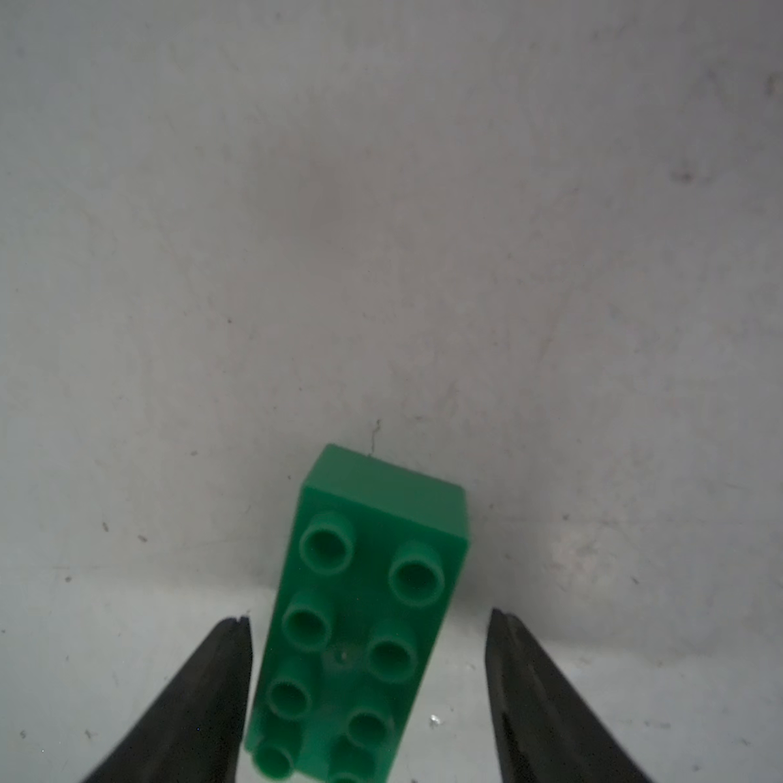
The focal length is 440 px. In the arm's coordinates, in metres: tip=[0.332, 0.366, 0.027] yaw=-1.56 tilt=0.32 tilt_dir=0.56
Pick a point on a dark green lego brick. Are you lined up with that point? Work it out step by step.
Dark green lego brick: at (378, 543)
Where the gripper would land: (368, 642)
Offset right in the picture ≈ 0.004 m
Offset up in the picture ≈ 0.029 m
Picture right, in the arm's axes = (cos(yaw), sin(yaw)) = (cos(-1.56), sin(-1.56)) = (0.011, -1.000)
Picture up, in the arm's axes = (-sin(yaw), cos(yaw)) = (1.000, 0.011)
Move = offset right × picture right + offset up × picture up = 0.004 × (0.011, -1.000) + 0.029 × (1.000, 0.011) = (0.029, -0.004) m
Goal = tip + move = (0.332, 0.366) + (0.029, -0.004) = (0.361, 0.362) m
Distance to move = √(0.029² + (-0.004)²) = 0.029 m
Lined up (within 0.02 m)? 0.029 ≥ 0.02, so no
